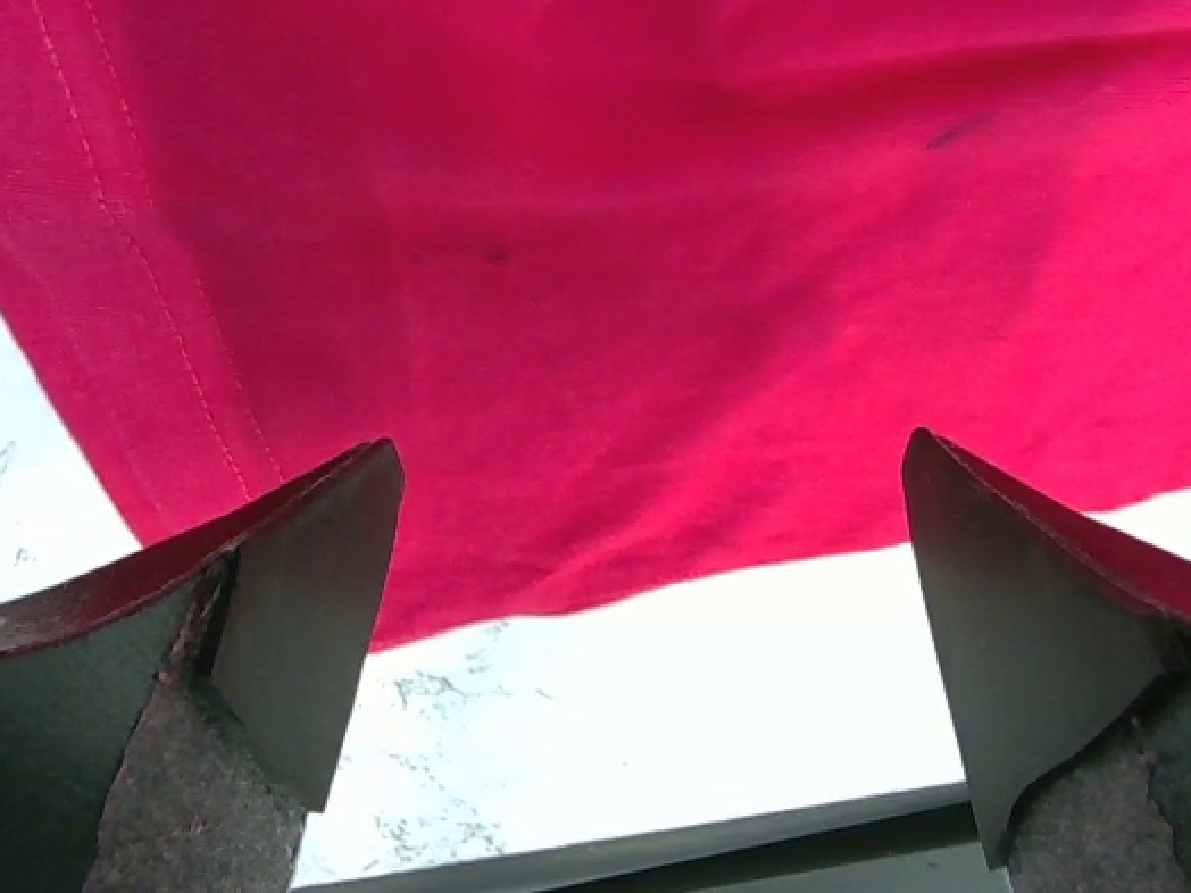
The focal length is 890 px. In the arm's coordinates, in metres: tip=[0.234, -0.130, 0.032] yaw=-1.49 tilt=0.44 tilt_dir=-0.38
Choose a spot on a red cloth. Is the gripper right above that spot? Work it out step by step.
Red cloth: at (635, 155)
Spot straight below the gripper: (624, 398)
Gap right in the image ≈ 0.002 m
Gap up in the image ≈ 0.047 m
Image right, in the arm's axes = (cos(yaw), sin(yaw)) = (cos(-1.49), sin(-1.49)) = (0.081, -0.997)
Image up, in the arm's axes = (-sin(yaw), cos(yaw)) = (0.997, 0.081)
Move = gap right × image right + gap up × image up = 0.002 × (0.081, -0.997) + 0.047 × (0.997, 0.081) = (0.047, 0.002) m
Goal = tip + move = (0.234, -0.130) + (0.047, 0.002) = (0.281, -0.128) m
Distance to move = √(0.047² + 0.002²) = 0.047 m
Lined up (within 0.02 m)? 0.047 ≥ 0.02, so no
